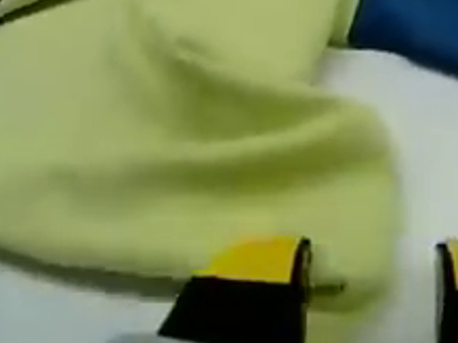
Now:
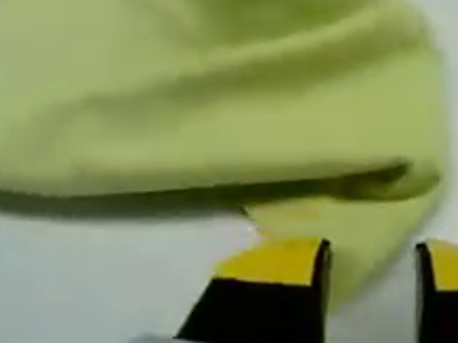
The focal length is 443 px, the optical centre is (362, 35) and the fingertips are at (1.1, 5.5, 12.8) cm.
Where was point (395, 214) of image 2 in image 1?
[339, 324]
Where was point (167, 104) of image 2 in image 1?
[133, 186]
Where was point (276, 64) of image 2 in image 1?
[231, 166]
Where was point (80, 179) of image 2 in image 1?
[53, 246]
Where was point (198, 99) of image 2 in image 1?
[161, 187]
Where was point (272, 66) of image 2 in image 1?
[227, 167]
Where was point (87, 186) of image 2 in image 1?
[58, 254]
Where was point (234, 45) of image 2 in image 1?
[194, 138]
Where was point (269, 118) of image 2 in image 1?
[219, 216]
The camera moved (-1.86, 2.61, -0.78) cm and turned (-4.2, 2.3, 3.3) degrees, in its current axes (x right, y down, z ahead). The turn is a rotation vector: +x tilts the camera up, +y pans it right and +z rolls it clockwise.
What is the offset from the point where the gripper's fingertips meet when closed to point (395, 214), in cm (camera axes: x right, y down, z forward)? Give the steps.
Same point in image 1: (339, 324)
Lens distortion: too large to triangulate
Estimated depth ≈ 12.4 cm
Right of the camera ≈ 1.0 cm
Down from the camera ≈ 5.3 cm
Offset = (right, down, depth) − fingertips = (1.0, 5.3, 12.4) − (1.1, 5.5, 12.8) = (-0.1, -0.2, -0.4) cm
Would closing now pinch that exact spot? yes
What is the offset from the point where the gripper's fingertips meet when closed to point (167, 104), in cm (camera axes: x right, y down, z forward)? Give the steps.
Same point in image 1: (133, 186)
Lens distortion: too large to triangulate
Estimated depth ≈ 15.4 cm
Right of the camera ≈ -7.4 cm
Down from the camera ≈ 2.6 cm
Offset = (right, down, depth) − fingertips = (-7.4, 2.6, 15.4) − (1.1, 5.5, 12.8) = (-8.5, -2.9, 2.6) cm
Would closing now pinch that exact spot? no
